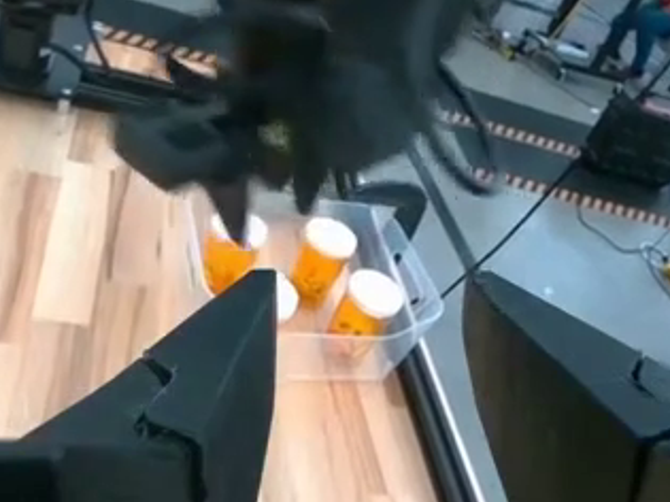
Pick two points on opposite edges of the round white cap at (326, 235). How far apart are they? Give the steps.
Real span ≈ 4.3 cm
Edges: (307, 226), (353, 249)
Span in pixels = sqrt((353 - 307)^2 + (249 - 226)^2) = 51 px
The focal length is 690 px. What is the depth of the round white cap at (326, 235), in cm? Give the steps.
Distance from the camera = focal length * real span / span in pixels = 690 * 4.3 / 51 = 58.2 cm
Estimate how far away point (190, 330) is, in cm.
8.2
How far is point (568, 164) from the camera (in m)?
3.494
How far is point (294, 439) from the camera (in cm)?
49.2
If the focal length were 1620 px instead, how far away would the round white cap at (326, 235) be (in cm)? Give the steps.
Distance from the camera = focal length * real span / span in pixels = 1620 * 4.3 / 51 = 136.6 cm
